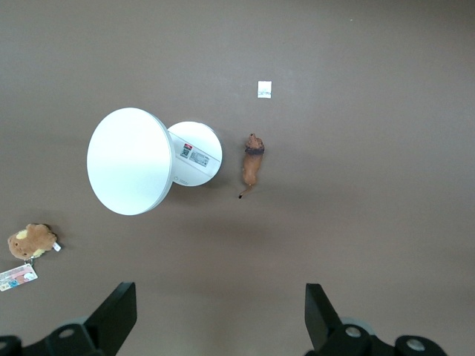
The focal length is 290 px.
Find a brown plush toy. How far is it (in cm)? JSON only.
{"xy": [28, 244], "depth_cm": 55.1}
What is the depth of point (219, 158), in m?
0.523
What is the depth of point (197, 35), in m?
0.507
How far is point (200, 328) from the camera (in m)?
0.626
